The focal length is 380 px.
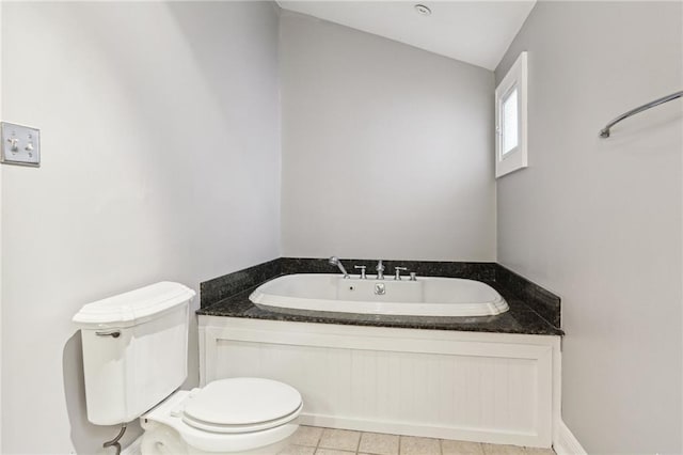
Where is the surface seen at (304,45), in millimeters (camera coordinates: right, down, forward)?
(-307, -1516, 3152)

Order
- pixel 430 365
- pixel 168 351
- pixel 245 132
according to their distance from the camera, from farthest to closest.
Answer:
pixel 245 132, pixel 430 365, pixel 168 351

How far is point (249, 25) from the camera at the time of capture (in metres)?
2.64

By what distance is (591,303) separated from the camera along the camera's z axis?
1458mm

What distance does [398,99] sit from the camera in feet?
9.98

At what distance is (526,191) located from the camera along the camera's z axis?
2211mm

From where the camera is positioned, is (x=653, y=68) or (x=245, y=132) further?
(x=245, y=132)

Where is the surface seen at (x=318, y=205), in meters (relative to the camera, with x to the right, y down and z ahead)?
(-0.19, -0.18, 3.19)

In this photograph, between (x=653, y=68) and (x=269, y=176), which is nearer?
(x=653, y=68)

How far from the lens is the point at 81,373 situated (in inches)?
54.6

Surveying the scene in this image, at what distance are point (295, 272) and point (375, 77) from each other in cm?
174

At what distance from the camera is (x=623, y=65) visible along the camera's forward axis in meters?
1.24

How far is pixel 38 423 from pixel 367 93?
110 inches

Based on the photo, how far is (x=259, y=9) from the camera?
2809mm

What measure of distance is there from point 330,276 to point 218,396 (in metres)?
1.61

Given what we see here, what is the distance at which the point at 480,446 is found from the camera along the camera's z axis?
184 cm

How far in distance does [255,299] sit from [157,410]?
0.89 meters

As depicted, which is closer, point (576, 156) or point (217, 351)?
point (576, 156)

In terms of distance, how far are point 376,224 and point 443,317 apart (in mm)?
1260

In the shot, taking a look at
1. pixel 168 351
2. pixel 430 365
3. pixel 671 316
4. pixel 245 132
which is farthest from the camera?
pixel 245 132

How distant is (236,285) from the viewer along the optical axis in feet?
8.12

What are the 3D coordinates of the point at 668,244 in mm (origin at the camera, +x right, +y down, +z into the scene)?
(903, 46, 1045)

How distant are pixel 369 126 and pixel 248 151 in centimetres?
103
